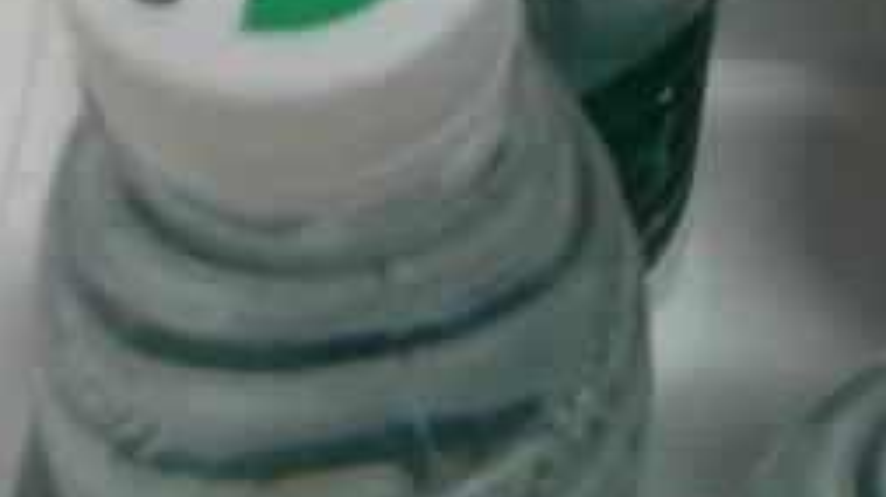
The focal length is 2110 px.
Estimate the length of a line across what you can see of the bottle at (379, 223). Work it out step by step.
True size ≈ 5.1 cm
Edge pixels: (44, 335), (596, 151)
Apparent size = √((596 − 44)² + (335 − 151)²) = 582 px
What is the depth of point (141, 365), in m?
0.18
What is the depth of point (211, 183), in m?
0.15
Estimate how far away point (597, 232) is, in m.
0.19
